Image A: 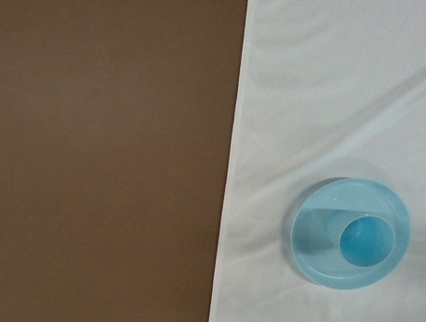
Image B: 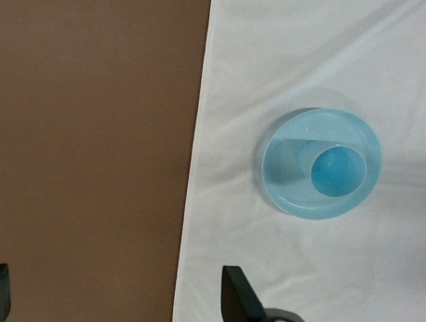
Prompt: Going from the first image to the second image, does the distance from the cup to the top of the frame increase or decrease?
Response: decrease

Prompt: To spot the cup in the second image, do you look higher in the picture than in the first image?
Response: yes

